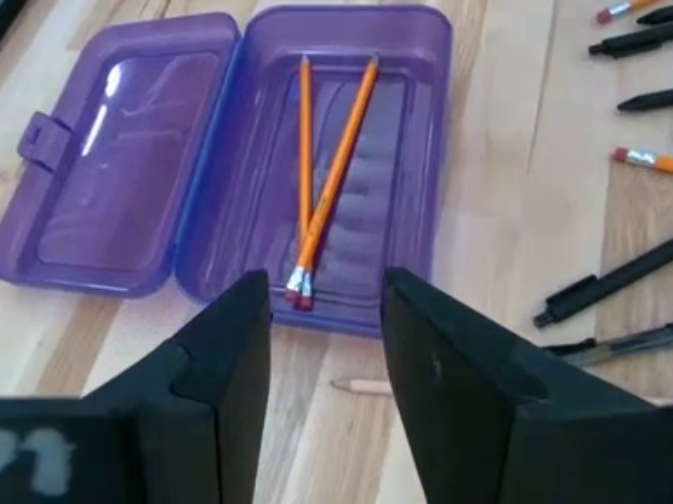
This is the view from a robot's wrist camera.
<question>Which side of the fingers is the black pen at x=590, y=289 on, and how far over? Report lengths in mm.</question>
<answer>right 152 mm</answer>
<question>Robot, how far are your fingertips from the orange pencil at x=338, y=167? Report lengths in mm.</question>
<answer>~252 mm</answer>
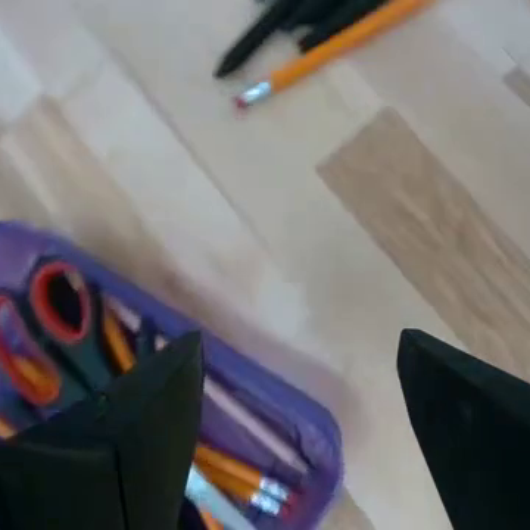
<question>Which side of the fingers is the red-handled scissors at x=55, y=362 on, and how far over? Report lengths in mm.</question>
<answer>left 117 mm</answer>
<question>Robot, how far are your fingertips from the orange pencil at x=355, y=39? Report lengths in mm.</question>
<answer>~180 mm</answer>
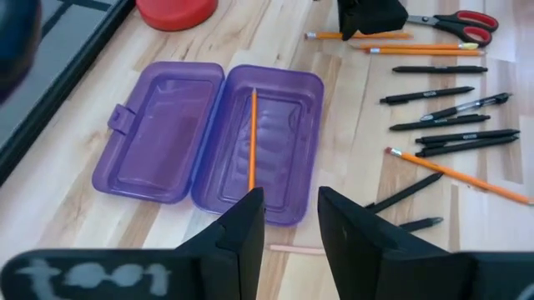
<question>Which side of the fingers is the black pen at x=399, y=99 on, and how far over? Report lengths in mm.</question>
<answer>right 182 mm</answer>
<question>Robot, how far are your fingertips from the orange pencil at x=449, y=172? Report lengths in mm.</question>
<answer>~332 mm</answer>
